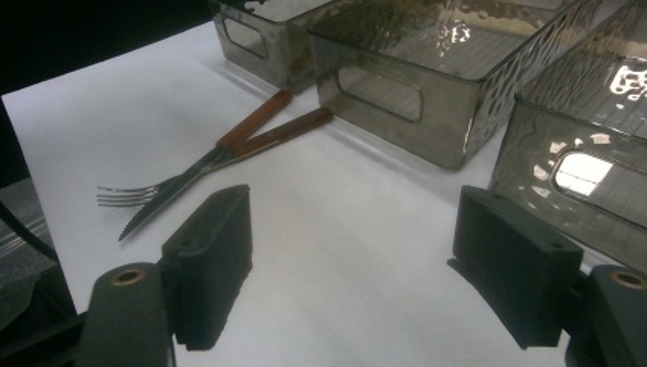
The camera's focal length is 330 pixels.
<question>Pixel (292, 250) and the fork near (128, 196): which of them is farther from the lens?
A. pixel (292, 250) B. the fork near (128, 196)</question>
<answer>B. the fork near (128, 196)</answer>
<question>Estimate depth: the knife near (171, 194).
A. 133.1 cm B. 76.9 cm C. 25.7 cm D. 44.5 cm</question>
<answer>C. 25.7 cm</answer>
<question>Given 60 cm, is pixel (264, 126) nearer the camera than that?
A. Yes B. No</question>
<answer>A. Yes</answer>
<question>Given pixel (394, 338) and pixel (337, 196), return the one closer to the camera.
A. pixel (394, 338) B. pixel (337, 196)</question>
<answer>A. pixel (394, 338)</answer>
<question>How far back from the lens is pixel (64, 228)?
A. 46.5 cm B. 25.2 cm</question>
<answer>B. 25.2 cm</answer>
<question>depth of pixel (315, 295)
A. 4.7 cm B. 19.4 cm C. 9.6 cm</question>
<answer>B. 19.4 cm</answer>
